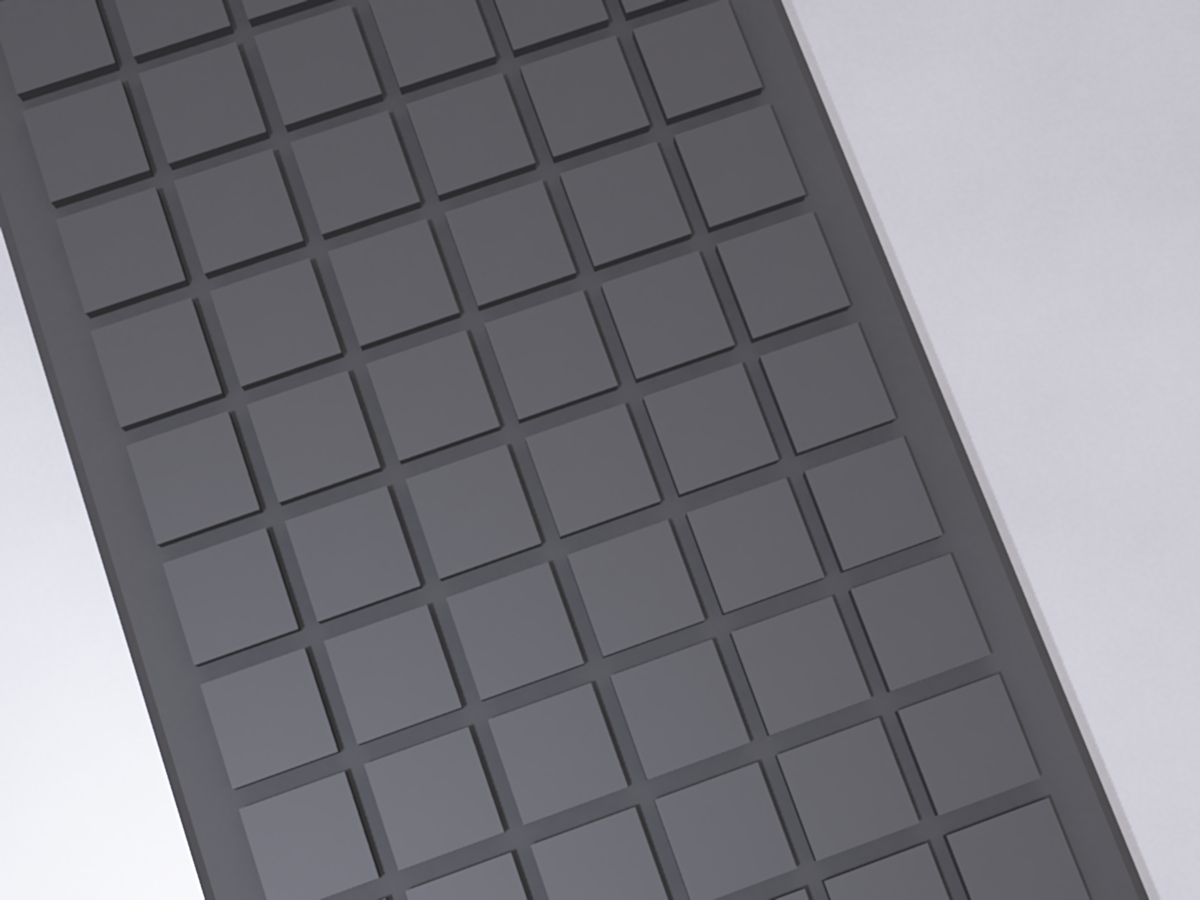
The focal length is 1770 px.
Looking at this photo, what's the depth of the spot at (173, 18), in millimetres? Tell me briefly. Roughly 281mm from the viewpoint.
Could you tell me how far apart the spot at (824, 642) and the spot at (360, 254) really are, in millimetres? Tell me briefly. Close to 92mm.
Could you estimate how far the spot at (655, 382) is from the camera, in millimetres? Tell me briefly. Roughly 272mm from the viewpoint.
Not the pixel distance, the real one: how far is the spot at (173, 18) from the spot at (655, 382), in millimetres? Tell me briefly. approx 96mm
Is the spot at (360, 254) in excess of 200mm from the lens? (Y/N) Y
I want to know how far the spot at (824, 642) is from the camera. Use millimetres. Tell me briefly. Approximately 261mm.
